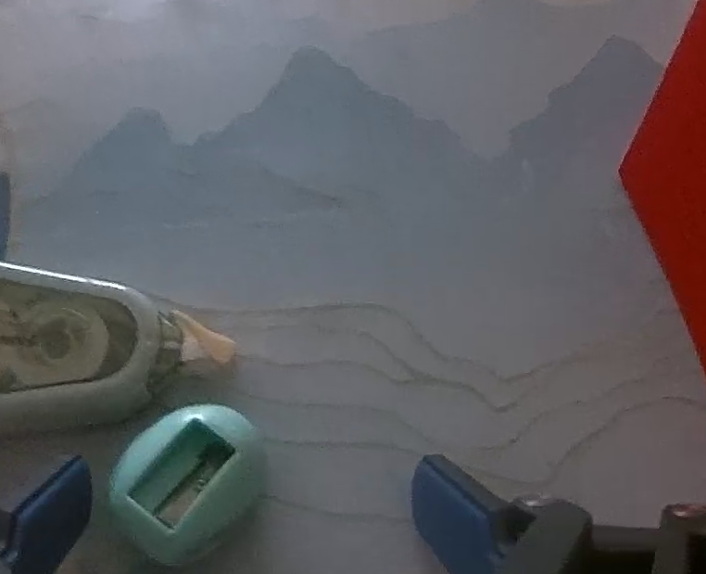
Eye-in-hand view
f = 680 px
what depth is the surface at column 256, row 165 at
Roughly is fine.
214 millimeters
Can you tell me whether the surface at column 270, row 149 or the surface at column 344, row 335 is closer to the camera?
The surface at column 344, row 335
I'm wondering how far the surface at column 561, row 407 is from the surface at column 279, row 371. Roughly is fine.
75 millimeters
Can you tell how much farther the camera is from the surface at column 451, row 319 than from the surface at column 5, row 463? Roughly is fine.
34 millimeters
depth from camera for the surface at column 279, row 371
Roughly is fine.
177 millimeters
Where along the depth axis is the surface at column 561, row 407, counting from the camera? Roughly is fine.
177 millimeters
